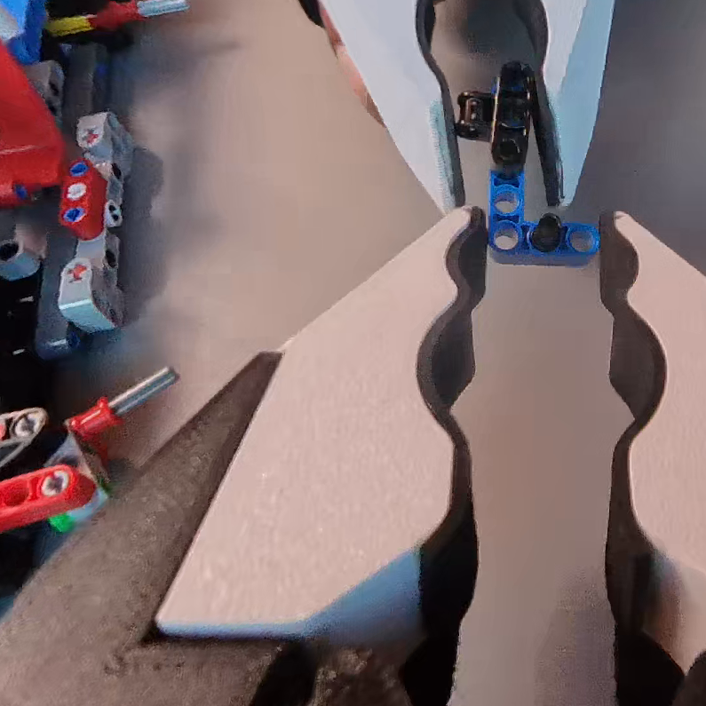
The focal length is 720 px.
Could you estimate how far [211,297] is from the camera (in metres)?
0.218

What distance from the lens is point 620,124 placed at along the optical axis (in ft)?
0.682

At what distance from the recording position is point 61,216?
0.711 ft

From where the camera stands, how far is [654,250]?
0.107 m

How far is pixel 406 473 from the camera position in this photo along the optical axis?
0.265 ft

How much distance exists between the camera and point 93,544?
81 mm

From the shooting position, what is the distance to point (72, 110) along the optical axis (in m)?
0.252
